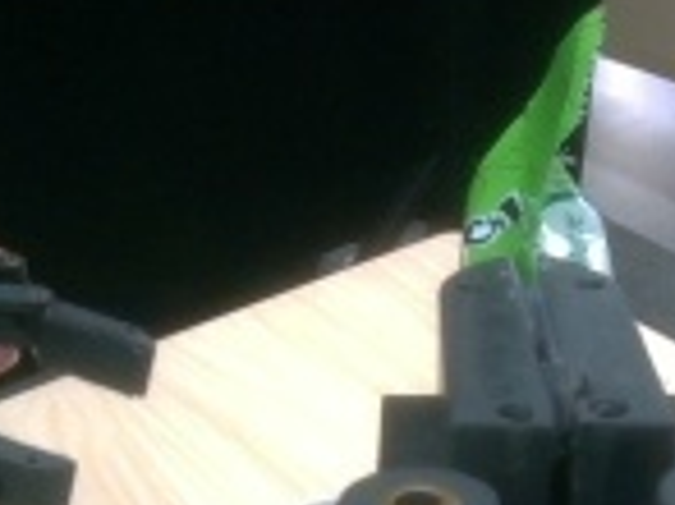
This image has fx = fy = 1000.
the point at 61,309 z-depth:
0.36 m
depth reading for the point at 66,39:
1.31 m
distance between the point at 20,61 and the point at 61,309:
1.01 m
sensor-to-point at 222,34 distance:
1.42 m
range to the point at 61,369:
0.36 m
